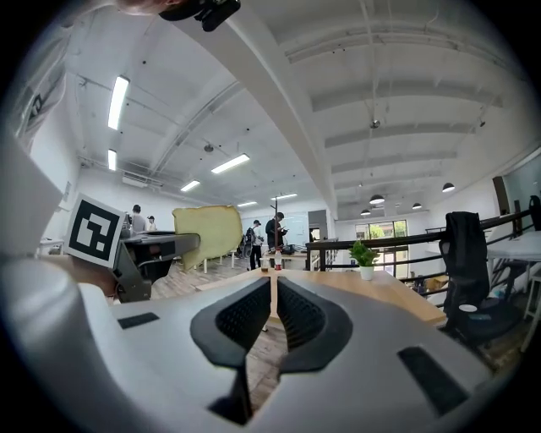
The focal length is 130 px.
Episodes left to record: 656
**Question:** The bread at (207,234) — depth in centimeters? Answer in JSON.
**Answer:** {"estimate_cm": 21}

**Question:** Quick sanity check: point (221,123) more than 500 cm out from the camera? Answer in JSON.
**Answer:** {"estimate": false}

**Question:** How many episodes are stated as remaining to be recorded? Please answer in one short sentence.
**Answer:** There are 656 episodes left to record.

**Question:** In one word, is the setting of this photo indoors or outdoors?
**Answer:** Indoors

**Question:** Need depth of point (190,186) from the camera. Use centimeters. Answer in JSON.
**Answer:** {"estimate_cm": 398}

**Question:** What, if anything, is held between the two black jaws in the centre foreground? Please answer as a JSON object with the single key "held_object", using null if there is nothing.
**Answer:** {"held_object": null}

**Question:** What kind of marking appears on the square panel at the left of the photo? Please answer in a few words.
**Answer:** A black-and-white blocky marker pattern

